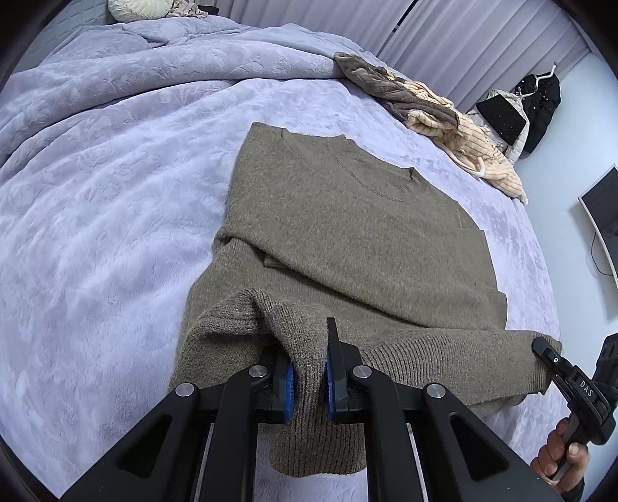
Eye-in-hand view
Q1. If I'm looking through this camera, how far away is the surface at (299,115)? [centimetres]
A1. 34.2

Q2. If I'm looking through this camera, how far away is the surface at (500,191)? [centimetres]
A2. 61.6

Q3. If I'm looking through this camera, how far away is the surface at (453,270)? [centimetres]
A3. 28.9

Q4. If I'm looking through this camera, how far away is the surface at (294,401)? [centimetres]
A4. 8.5

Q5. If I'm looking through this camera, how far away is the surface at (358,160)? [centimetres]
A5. 33.5

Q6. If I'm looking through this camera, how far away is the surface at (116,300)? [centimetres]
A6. 14.0

